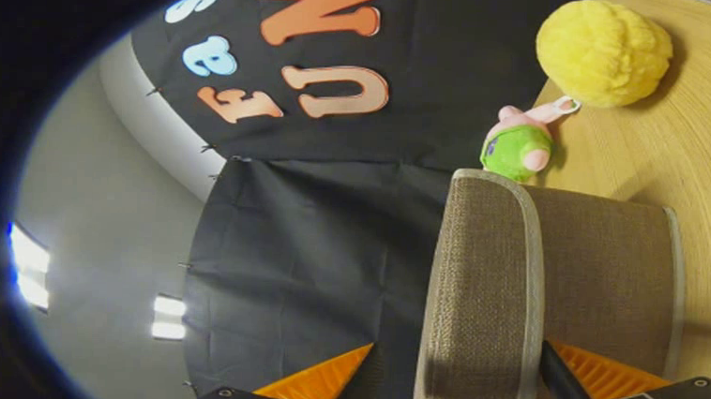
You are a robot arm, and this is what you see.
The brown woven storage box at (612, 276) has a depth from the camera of 12.4 centimeters.
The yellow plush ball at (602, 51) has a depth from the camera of 15.3 centimeters.
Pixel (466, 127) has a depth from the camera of 88.2 centimeters.
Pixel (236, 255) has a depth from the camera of 107.9 centimeters.
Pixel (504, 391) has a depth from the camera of 9.7 centimeters.
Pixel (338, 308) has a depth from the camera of 94.1 centimeters.
